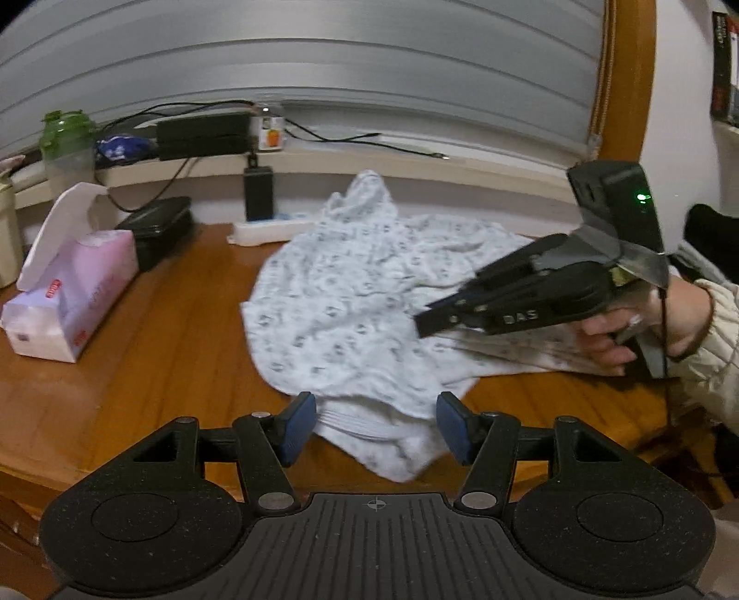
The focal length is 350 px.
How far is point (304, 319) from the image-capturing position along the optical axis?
0.892ft

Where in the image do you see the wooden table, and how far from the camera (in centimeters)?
(153, 351), 23.9 centimeters

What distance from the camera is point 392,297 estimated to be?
1.035 ft

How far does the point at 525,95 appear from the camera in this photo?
507 millimetres

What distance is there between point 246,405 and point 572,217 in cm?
66.1

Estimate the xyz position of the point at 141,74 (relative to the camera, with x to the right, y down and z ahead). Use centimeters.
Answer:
(-37.7, -38.5, 35.0)

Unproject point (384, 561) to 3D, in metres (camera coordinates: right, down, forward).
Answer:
(0.001, 0.038, 0.044)

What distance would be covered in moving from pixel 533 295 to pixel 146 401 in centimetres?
26.6

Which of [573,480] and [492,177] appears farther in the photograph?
[492,177]

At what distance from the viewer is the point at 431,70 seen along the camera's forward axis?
0.461 meters

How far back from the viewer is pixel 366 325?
0.278m

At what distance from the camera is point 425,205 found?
535 millimetres

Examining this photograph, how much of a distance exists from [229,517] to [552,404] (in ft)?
0.823

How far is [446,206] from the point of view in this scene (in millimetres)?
543

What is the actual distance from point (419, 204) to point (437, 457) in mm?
429

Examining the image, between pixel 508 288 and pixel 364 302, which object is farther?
pixel 364 302

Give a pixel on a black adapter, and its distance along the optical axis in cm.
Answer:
[258,194], 39.6 cm

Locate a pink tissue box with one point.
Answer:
(74, 294)

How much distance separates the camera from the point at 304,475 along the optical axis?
0.596 feet

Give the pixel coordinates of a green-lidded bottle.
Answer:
(66, 148)

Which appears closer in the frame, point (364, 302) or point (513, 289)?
point (513, 289)

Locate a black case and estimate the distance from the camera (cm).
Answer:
(156, 231), 32.5 cm
